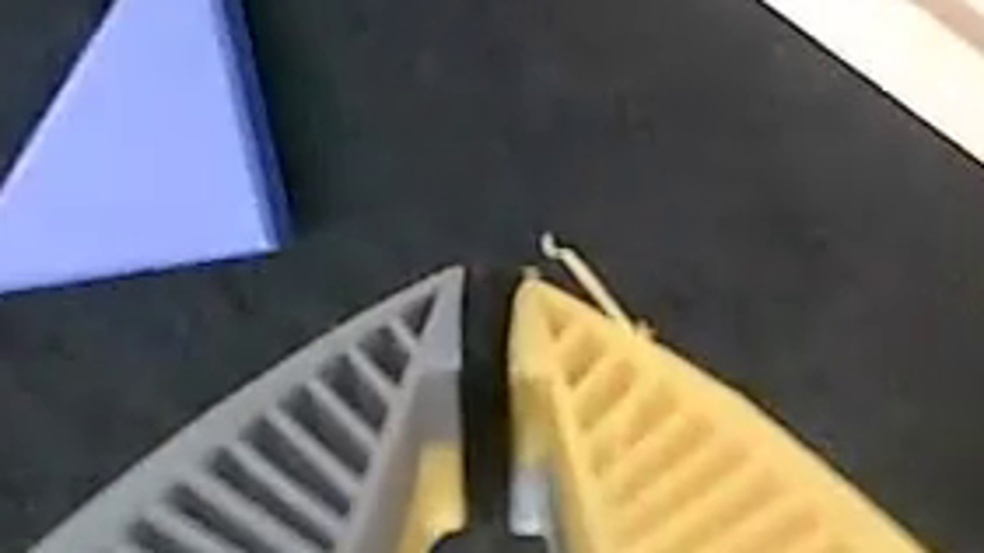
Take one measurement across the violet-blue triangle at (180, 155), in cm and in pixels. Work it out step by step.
True size: about 3.3 cm
Endpoints: (62, 84), (289, 222)
Size in pixels = sqrt((289 - 62)^2 + (222 - 84)^2) = 266 px
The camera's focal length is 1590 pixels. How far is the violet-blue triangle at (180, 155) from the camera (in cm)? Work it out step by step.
Distance = focal length * true size / size in pixels = 1590 * 3.3 / 266 = 19.7 cm
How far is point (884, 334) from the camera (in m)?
0.196
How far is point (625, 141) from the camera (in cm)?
19.7
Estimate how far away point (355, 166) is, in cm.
20.5
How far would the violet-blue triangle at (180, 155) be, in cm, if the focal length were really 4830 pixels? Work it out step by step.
Distance = focal length * true size / size in pixels = 4830 * 3.3 / 266 = 59.9 cm
